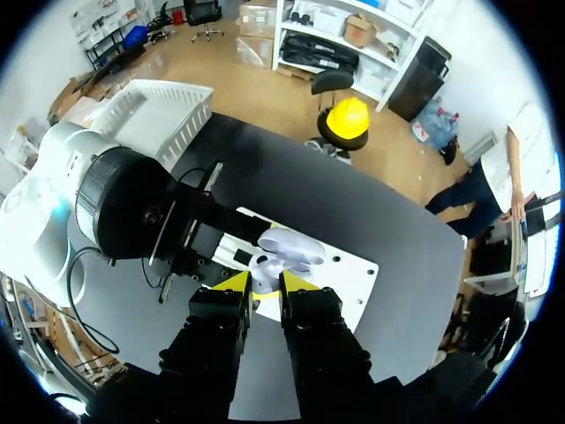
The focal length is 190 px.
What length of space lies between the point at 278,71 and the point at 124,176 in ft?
6.594

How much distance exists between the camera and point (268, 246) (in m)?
0.122

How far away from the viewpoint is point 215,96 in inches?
55.17

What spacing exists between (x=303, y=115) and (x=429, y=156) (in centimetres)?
139.4

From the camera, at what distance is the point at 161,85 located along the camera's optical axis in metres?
0.353

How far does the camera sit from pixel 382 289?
30.4 centimetres

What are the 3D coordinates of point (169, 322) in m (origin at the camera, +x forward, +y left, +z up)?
(0.260, 0.193, -0.219)

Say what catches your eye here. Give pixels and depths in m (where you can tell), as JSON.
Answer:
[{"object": "pale earbud", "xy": [262, 264]}, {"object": "white slatted basket", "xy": [177, 115], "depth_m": 0.400}]

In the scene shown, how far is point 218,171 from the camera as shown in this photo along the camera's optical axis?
15.6 cm

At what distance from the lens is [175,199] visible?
0.130 meters

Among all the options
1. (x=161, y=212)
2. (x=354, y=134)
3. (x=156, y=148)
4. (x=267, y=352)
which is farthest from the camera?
(x=354, y=134)

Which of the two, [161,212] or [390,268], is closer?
[161,212]

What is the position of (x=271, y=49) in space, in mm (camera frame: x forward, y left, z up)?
(1347, 8, 1529)

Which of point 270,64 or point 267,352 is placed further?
point 270,64

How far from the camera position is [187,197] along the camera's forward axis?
133 millimetres

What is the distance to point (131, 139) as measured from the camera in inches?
14.80

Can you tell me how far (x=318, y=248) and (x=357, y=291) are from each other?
25.2 centimetres

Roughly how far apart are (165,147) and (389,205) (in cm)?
47.7
